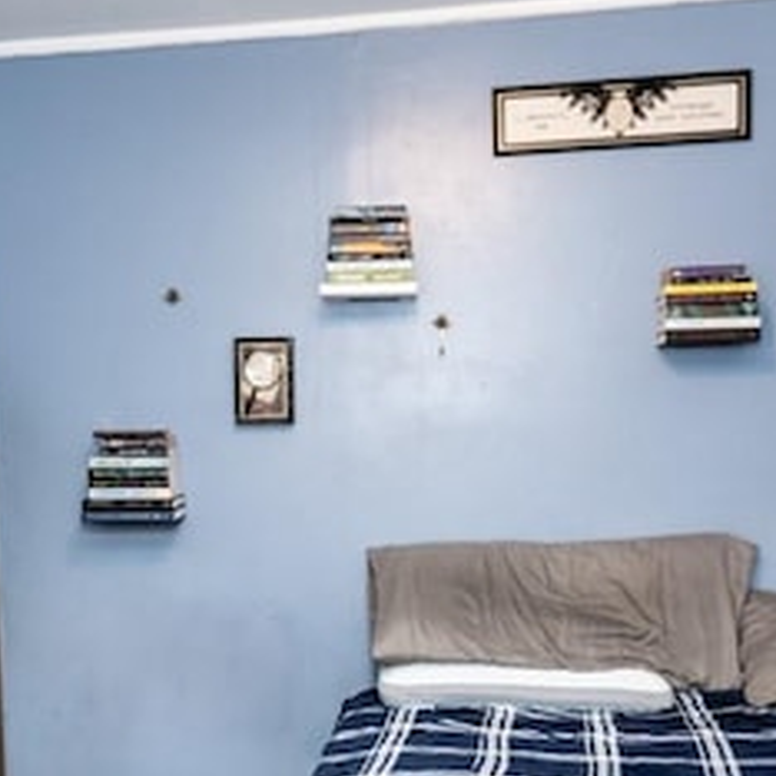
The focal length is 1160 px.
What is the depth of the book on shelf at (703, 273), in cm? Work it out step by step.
Opposite edges: (662, 276), (751, 273)
True span ≈ 22.5 cm
Span in the image = √((751 − 662)² + (276 − 273)²) = 89 px
Distance = focal length × true span ÷ span in the image = 1160 × 22.5 ÷ 89 = 293.3 cm
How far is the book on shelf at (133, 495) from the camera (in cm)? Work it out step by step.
Opposite edges: (84, 496), (184, 496)
True span ≈ 27.1 cm
Span in the image = 184 − 84 = 100 px
Distance = focal length × true span ÷ span in the image = 1160 × 27.1 ÷ 100 = 314.4 cm
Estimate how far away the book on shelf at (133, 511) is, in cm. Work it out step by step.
Opposite edges: (81, 512), (186, 512)
True span ≈ 28.5 cm
Span in the image = 186 − 81 = 105 px
Distance = focal length × true span ÷ span in the image = 1160 × 28.5 ÷ 105 = 314.9 cm
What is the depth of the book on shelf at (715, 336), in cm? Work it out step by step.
Opposite edges: (657, 339), (762, 336)
True span ≈ 26.7 cm
Span in the image = √((762 − 657)² + (339 − 336)²) = 105 px
Distance = focal length × true span ÷ span in the image = 1160 × 26.7 ÷ 105 = 295.0 cm
